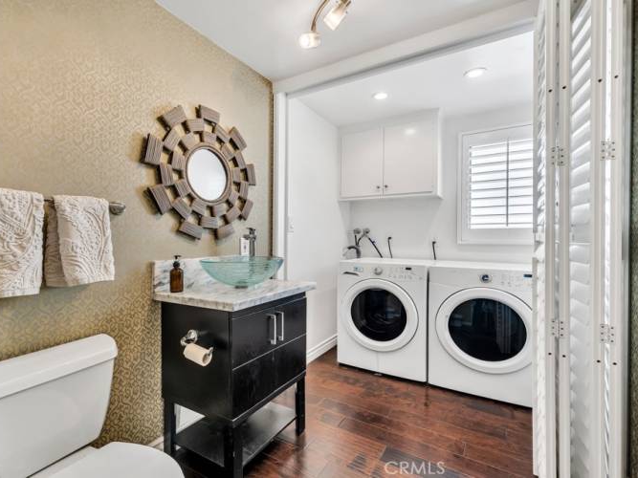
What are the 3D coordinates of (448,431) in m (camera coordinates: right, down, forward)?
(0.73, 1.11, 1.93)

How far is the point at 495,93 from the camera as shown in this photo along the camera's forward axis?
2586 millimetres

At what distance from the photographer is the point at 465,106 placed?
9.25ft

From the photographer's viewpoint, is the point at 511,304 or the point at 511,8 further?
the point at 511,304

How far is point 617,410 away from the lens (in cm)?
92

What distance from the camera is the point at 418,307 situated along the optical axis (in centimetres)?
249

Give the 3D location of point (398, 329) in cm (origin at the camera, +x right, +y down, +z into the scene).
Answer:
(60, 70, 258)

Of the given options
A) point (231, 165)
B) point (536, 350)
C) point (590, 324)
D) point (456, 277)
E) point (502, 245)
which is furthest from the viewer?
point (502, 245)

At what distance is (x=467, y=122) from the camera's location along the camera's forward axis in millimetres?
2998

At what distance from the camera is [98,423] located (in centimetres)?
115

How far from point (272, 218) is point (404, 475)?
5.50 ft

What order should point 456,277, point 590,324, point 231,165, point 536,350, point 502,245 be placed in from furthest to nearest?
1. point 502,245
2. point 456,277
3. point 231,165
4. point 536,350
5. point 590,324

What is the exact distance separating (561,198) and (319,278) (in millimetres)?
2084

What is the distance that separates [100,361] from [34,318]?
291mm

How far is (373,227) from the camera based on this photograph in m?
3.39

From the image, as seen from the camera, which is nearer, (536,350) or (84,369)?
(84,369)

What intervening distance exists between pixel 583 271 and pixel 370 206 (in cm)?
242

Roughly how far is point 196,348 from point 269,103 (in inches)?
70.5

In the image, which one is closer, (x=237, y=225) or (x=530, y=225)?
(x=237, y=225)

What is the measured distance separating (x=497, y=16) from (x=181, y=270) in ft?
6.68

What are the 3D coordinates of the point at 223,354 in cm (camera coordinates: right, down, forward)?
(-42, 50, 137)

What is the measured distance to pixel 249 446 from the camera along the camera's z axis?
5.20ft

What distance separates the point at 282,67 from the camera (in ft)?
7.16
